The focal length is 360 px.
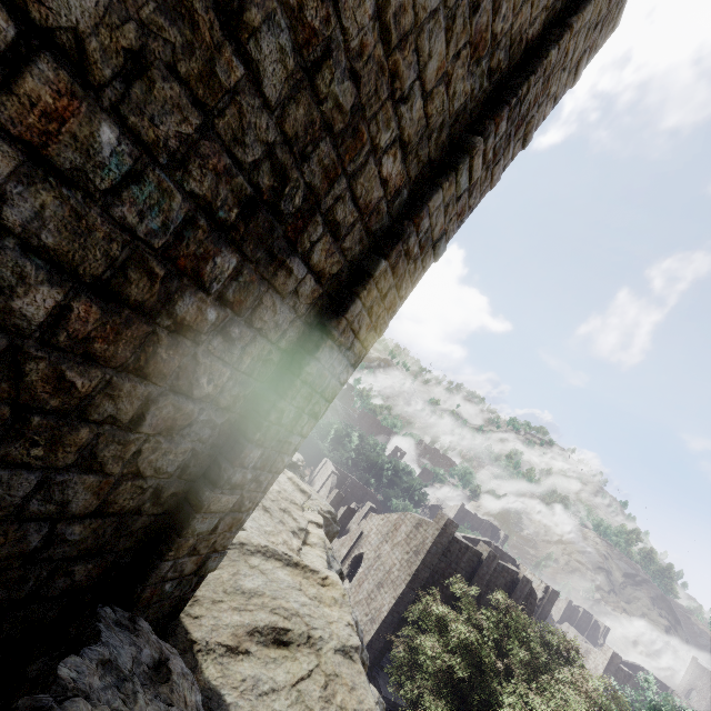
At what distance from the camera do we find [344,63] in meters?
3.13

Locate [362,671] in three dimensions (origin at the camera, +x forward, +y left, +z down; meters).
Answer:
(6.30, -0.13, 5.60)

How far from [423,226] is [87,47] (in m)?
4.08

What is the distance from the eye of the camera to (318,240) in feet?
13.1

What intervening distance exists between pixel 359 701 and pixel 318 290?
638 centimetres

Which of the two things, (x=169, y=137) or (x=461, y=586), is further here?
(x=461, y=586)

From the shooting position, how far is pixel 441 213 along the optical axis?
5.38m

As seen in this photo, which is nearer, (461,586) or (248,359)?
(248,359)

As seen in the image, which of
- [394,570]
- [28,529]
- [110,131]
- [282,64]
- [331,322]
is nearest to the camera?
[110,131]

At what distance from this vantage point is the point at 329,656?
6.11 m

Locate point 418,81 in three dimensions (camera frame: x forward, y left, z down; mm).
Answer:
(3947, -697, -3041)

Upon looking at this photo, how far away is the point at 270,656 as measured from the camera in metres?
5.61

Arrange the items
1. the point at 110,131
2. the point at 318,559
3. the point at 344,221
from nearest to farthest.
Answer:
1. the point at 110,131
2. the point at 344,221
3. the point at 318,559

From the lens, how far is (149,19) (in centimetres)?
201

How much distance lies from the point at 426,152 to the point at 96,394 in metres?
4.68

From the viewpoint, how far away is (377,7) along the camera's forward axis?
10.2 feet

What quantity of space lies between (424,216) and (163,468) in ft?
15.0

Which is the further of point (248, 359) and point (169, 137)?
point (248, 359)

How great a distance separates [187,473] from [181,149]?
3397 millimetres

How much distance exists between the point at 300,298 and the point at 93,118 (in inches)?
96.6

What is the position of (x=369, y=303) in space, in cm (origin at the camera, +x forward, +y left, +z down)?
(503, -20, -73)

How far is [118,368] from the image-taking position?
2.89 meters

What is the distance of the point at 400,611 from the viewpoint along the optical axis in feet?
88.4
